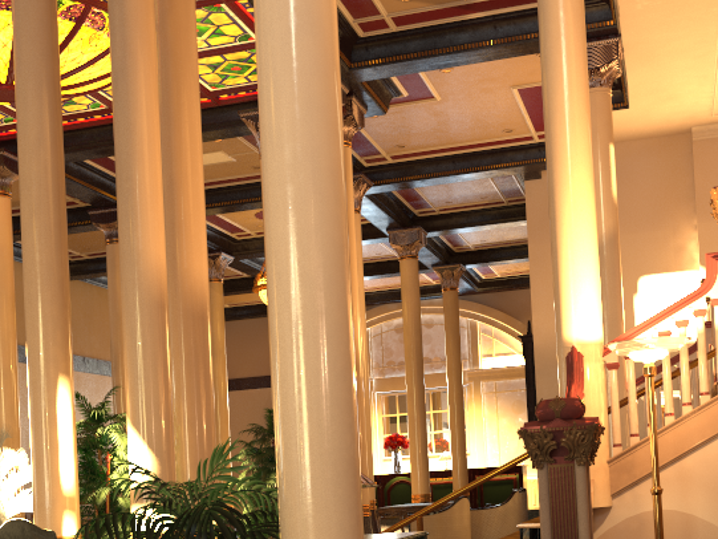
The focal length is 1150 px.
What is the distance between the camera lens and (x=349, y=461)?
15.3 feet

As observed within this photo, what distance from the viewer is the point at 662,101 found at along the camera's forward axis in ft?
55.6

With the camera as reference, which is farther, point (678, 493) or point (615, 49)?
point (615, 49)

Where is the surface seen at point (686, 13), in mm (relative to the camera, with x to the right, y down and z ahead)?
(3735, -2880, 13852)

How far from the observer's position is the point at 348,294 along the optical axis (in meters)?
4.84

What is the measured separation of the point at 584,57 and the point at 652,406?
2831 mm

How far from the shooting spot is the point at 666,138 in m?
18.6

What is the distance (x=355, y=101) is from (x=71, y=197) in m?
6.81

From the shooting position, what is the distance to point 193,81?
9937mm

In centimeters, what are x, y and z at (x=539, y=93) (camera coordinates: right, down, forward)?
(238, -229, 1588)

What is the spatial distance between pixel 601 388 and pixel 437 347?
2183cm

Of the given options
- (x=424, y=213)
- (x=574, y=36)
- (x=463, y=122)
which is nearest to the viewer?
(x=574, y=36)

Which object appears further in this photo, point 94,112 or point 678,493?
point 94,112

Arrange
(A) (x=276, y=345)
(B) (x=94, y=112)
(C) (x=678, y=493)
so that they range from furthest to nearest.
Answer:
(B) (x=94, y=112) > (C) (x=678, y=493) > (A) (x=276, y=345)

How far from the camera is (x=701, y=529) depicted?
326 inches

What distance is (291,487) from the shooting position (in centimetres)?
462

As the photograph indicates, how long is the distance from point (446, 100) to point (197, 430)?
784 cm

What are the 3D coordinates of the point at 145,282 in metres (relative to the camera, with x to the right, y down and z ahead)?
(-1.59, 0.11, 8.75)

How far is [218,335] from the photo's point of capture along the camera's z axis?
22.7 metres

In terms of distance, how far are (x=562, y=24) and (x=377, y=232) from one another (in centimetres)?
1369

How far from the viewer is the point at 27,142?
919 centimetres

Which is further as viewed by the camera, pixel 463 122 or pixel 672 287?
pixel 672 287

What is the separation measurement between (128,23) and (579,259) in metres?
3.85
